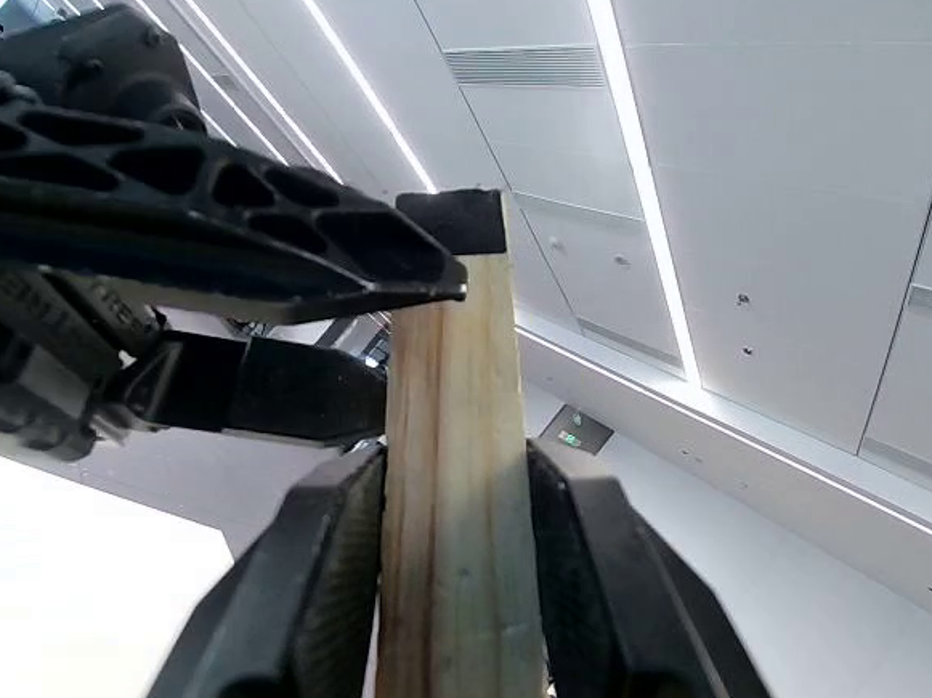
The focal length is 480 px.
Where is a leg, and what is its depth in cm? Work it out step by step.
Location: (445, 554)
Opposite edges: (389, 470), (526, 470)
Span in the image = 526 − 389 = 137 px
Real span ≈ 2.6 cm
Depth = focal length × real span / span in the image = 480 × 2.6 / 137 = 9.1 cm
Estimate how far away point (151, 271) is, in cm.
6.9
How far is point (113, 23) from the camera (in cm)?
11.3
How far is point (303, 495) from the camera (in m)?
0.075
